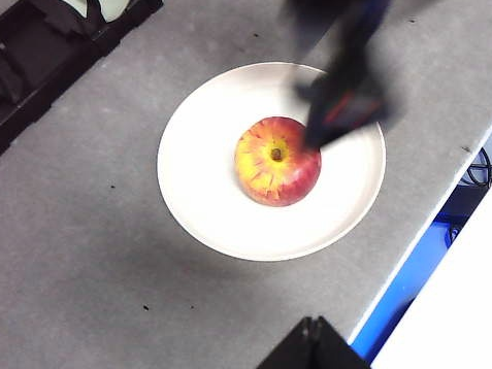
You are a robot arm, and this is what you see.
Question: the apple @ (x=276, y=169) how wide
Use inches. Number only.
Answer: 2.8

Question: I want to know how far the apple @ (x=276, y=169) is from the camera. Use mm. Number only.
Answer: 389

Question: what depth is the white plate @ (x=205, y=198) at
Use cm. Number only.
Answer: 41.4

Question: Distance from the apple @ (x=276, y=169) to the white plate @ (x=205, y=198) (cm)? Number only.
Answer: 7.3

